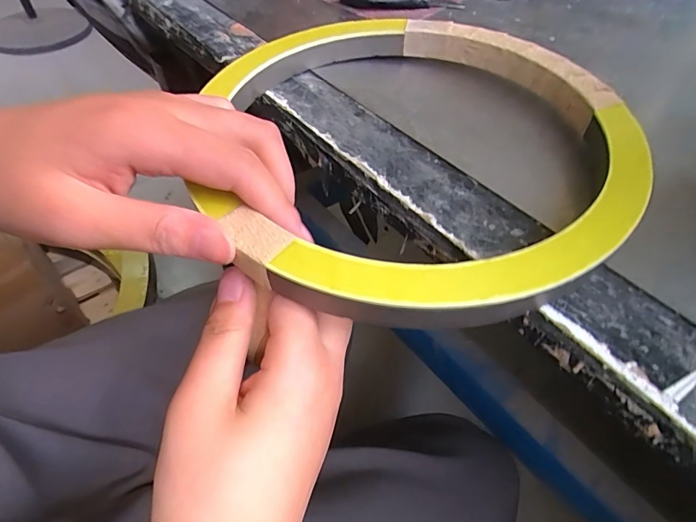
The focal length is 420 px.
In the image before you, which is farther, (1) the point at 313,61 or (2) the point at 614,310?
(1) the point at 313,61

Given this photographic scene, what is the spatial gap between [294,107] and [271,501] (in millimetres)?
205

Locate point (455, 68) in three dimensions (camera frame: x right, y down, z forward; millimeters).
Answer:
(73, -130, 286)

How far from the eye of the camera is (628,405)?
5.84 inches

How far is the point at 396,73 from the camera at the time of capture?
0.956 feet

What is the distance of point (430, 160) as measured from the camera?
226 millimetres

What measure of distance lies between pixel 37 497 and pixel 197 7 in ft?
1.202

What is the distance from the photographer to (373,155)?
0.743 feet

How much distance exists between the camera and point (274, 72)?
0.264 meters

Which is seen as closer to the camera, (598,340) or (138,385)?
(598,340)

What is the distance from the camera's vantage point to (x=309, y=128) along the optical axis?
0.241 meters

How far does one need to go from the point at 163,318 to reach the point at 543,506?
28.82 inches

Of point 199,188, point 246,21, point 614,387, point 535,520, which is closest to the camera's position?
point 614,387

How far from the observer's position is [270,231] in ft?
0.559

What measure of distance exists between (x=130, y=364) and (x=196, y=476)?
0.247 metres

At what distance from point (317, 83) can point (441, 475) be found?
0.293 m

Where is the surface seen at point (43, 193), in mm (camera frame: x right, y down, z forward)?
(-110, -24, 153)

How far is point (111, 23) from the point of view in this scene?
1.936 feet

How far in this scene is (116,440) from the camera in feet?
1.061

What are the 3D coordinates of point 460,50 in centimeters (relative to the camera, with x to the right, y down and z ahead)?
(7.4, -13.8, 27.9)

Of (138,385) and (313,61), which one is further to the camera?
(138,385)

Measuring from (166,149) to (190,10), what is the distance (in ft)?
0.807

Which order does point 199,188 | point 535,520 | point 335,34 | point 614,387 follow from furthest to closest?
point 535,520 → point 335,34 → point 199,188 → point 614,387
